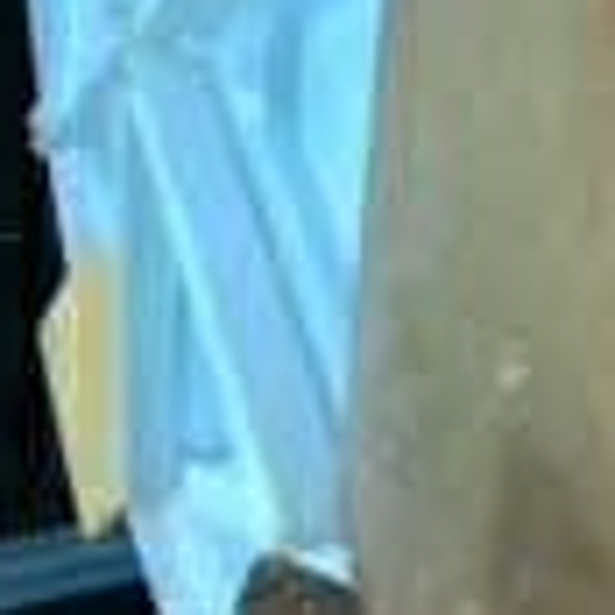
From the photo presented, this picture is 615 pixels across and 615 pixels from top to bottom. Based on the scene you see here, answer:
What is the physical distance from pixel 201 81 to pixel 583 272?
11.1cm

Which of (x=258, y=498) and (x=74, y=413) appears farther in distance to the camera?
(x=74, y=413)

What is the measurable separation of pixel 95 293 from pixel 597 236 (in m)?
0.21

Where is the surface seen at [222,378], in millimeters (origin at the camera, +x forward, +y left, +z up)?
(138, 11, -9)

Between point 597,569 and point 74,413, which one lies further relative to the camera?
point 74,413

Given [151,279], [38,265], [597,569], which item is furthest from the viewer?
[38,265]

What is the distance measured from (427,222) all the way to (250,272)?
5.8 cm

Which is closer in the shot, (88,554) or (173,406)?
(173,406)

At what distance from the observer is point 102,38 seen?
186 mm

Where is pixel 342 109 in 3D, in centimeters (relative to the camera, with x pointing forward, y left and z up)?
(14.1, -0.5, 2.6)

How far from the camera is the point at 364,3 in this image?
0.434 feet

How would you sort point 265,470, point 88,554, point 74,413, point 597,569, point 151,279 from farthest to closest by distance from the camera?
point 88,554 → point 74,413 → point 151,279 → point 265,470 → point 597,569

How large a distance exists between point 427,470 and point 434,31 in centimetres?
3.5

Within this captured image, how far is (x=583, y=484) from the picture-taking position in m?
0.06

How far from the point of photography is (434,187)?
0.278 feet

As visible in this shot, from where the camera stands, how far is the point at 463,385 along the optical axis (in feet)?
0.26

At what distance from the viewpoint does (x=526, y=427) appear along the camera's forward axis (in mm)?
69

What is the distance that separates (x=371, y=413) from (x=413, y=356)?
15 millimetres

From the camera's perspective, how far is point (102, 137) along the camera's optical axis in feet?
0.78

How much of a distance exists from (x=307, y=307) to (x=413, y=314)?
5.0 cm

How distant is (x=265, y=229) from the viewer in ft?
0.48

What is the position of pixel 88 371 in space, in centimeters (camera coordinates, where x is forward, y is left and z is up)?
(26.4, 5.3, -1.6)

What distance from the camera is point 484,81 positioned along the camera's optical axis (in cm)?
7.4
